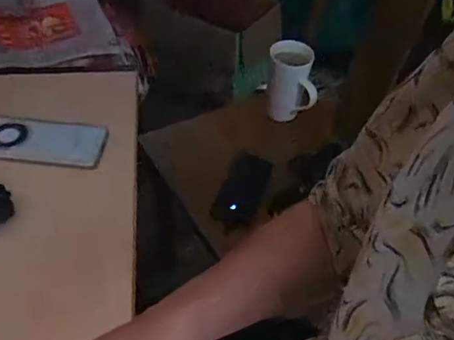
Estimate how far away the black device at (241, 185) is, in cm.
89.5
